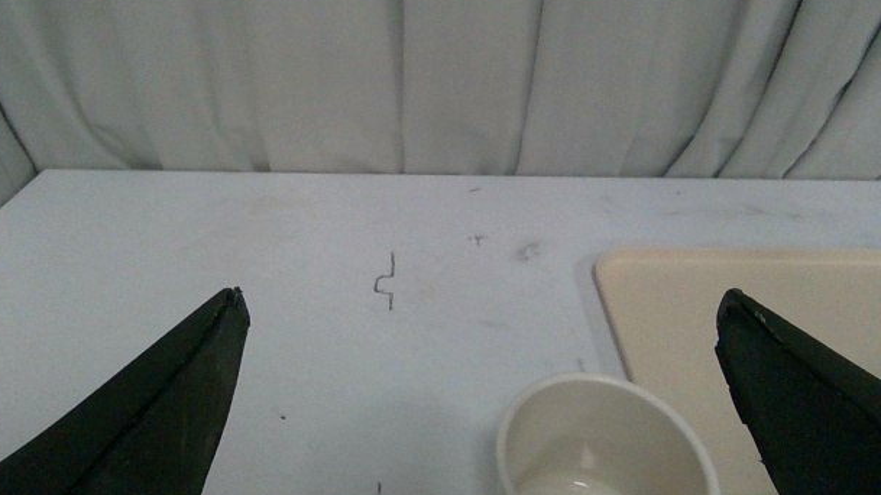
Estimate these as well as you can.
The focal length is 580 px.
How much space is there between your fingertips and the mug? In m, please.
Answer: 0.273 meters
